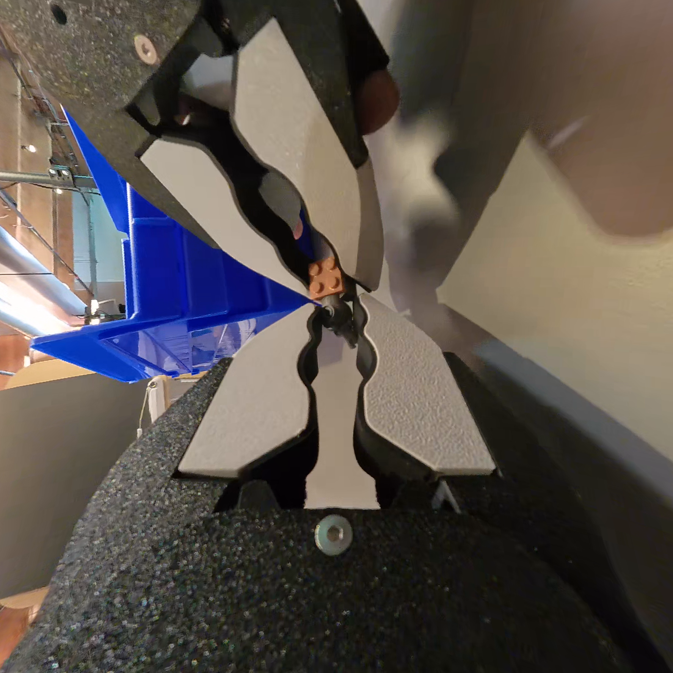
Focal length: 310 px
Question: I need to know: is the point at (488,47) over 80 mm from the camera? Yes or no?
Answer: yes

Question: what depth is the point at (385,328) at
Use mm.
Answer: 106 mm

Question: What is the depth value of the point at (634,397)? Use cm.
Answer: 8.0 cm

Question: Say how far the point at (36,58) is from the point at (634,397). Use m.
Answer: 0.191 m

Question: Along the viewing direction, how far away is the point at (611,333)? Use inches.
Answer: 3.2 in

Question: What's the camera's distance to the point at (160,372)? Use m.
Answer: 0.365 m

